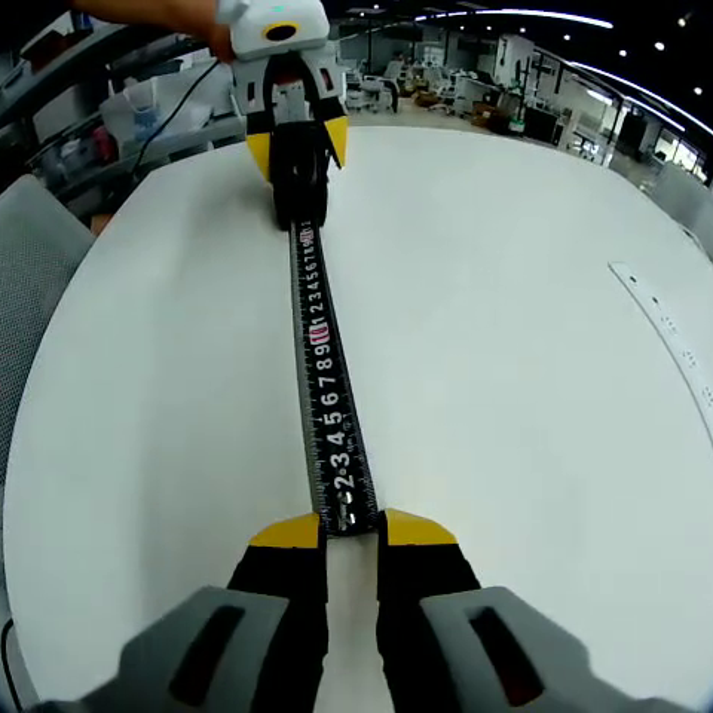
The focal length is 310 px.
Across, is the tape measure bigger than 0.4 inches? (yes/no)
yes
